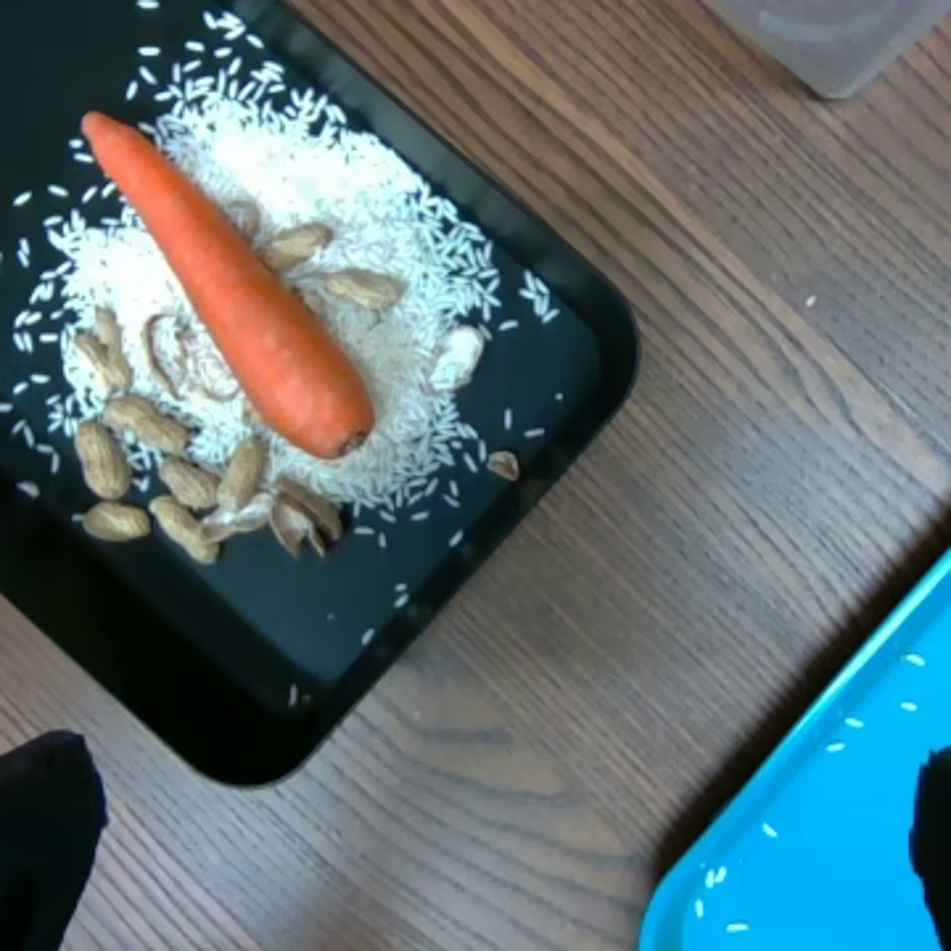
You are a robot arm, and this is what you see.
Side of the carrot seen at (305,387) with respect to the end effector: left or right?
Going by the photo, left.
Still short of the carrot seen at (305,387) after the jaws advance 0.07 metres straight ahead? Return a boolean.
true
